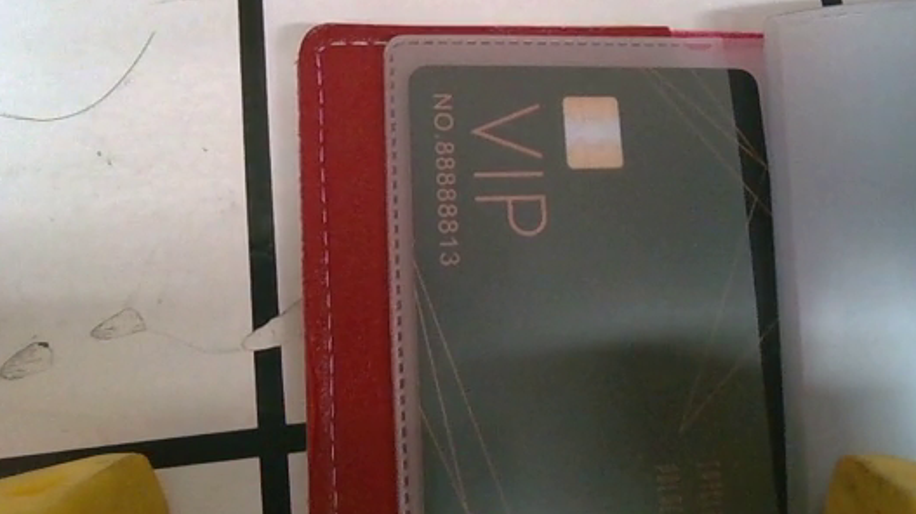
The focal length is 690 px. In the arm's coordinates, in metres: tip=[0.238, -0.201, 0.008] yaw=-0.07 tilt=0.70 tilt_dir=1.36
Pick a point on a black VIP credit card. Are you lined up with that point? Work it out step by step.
Black VIP credit card: at (591, 216)
Spot straight below the gripper: (488, 486)
Offset right in the image ~ 0.015 m
Offset up in the image ~ 0.037 m
Image right, in the arm's axes = (cos(yaw), sin(yaw)) = (cos(-0.07), sin(-0.07)) = (0.998, -0.070)
Image up, in the arm's axes = (-sin(yaw), cos(yaw)) = (0.070, 0.998)
Move = offset right * image right + offset up * image up = 0.015 * (0.998, -0.070) + 0.037 * (0.070, 0.998) = (0.018, 0.036) m
Target = tip + move = (0.238, -0.201) + (0.018, 0.036) = (0.256, -0.165) m
Distance to move = sqrt(0.018**2 + 0.036**2) = 0.040 m
Lined up (within 0.02 m)? 0.040 >= 0.02, so no
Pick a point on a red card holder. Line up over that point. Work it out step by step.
Red card holder: at (339, 68)
Spot straight below the gripper: (488, 486)
Offset right in the image ~ -0.022 m
Offset up in the image ~ 0.060 m
Image right, in the arm's axes = (cos(yaw), sin(yaw)) = (cos(-0.07), sin(-0.07)) = (0.998, -0.070)
Image up, in the arm's axes = (-sin(yaw), cos(yaw)) = (0.070, 0.998)
Move = offset right * image right + offset up * image up = -0.022 * (0.998, -0.070) + 0.060 * (0.070, 0.998) = (-0.018, 0.061) m
Target = tip + move = (0.238, -0.201) + (-0.018, 0.061) = (0.220, -0.140) m
Distance to move = sqrt((-0.018)**2 + 0.061**2) = 0.064 m
Lined up before the move (within 0.02 m)? 0.064 >= 0.02, so no
